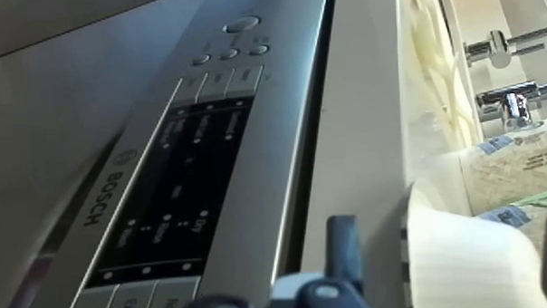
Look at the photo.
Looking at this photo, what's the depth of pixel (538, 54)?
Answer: about 131.5 centimeters
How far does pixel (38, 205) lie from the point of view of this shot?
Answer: about 37.2 centimeters
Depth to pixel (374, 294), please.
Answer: about 20.1 centimeters
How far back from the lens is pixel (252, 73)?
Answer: about 34.8 centimeters
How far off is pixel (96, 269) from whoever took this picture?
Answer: about 25.2 centimeters
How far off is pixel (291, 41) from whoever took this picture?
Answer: about 37.4 centimeters
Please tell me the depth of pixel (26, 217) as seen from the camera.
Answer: about 36.8 centimeters
